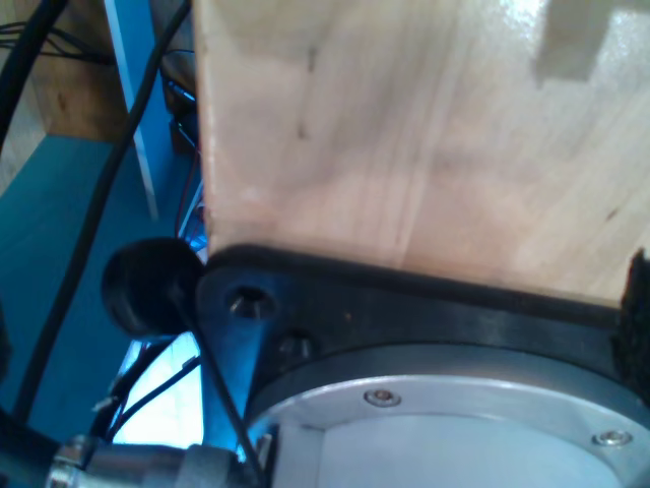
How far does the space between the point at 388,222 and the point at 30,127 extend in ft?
3.023

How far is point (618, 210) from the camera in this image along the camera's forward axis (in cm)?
10.8

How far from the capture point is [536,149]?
0.101 m

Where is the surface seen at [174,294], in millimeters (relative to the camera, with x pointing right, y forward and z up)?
(-32, 135, -10)

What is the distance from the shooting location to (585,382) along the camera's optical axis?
0.134 meters

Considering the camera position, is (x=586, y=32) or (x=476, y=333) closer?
(x=586, y=32)

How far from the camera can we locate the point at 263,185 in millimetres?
114

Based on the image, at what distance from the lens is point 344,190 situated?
11.2 cm

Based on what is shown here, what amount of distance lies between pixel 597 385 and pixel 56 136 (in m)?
0.953

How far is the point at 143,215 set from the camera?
91.2cm

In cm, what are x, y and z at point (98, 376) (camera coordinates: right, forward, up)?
(-28.8, 80.0, -16.5)

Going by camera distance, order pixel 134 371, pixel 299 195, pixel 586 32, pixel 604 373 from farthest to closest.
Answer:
pixel 134 371 → pixel 604 373 → pixel 299 195 → pixel 586 32

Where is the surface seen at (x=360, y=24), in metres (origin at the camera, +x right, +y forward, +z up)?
(0.005, 0.090, 0.032)

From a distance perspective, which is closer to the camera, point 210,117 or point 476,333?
point 210,117

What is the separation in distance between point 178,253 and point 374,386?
2.11 inches

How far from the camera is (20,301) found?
810mm

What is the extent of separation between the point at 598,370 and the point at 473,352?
2.8 centimetres

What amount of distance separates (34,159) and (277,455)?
2.943 feet

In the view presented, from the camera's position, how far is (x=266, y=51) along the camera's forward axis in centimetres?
9.5

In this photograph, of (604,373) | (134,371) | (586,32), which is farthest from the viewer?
(134,371)

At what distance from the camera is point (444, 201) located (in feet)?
0.365

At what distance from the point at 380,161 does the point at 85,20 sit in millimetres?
793

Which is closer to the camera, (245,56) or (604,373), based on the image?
(245,56)
